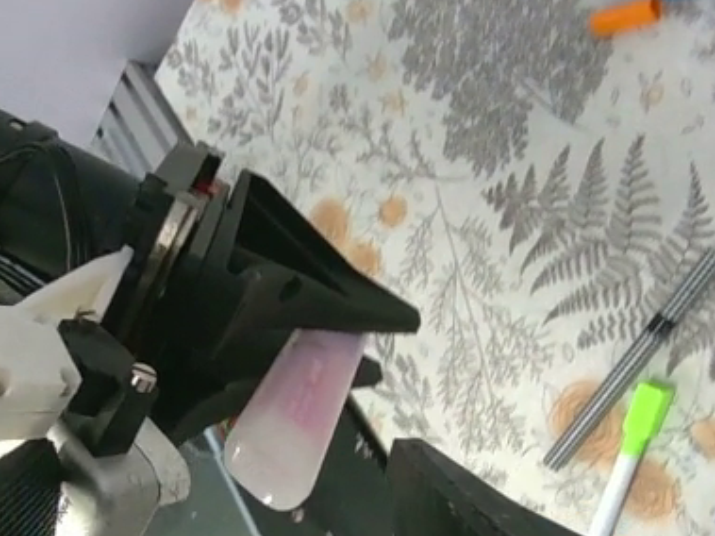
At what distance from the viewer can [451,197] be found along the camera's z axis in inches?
19.28

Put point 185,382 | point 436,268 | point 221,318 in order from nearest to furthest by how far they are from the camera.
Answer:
1. point 221,318
2. point 185,382
3. point 436,268

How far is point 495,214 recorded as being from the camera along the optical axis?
0.469 metres

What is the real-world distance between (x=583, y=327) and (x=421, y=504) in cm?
33.1

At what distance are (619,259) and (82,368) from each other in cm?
33.1

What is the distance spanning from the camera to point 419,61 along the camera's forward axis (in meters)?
0.515

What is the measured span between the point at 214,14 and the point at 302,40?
115mm

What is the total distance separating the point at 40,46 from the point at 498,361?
478mm

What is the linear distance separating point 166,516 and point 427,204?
0.341 metres

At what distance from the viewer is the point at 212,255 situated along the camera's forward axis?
7.87 inches

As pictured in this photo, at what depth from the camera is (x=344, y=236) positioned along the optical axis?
0.543 m

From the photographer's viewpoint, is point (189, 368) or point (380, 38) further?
point (380, 38)

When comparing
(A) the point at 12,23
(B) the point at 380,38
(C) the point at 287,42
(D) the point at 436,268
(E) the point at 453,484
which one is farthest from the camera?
(A) the point at 12,23

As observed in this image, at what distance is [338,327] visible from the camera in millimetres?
258

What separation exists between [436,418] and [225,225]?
0.290 metres

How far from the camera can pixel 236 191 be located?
0.833 ft

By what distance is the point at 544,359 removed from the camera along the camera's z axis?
44.1 cm

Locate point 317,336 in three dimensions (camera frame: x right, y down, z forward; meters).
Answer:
(-0.013, 0.021, 0.253)

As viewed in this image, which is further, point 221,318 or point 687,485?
point 687,485

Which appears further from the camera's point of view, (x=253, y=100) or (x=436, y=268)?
(x=253, y=100)

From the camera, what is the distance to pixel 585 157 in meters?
0.438

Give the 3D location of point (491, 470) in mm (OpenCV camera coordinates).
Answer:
(72, 111, 454)

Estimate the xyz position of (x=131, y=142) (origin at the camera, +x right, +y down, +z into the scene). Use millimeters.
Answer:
(-203, -113, 721)
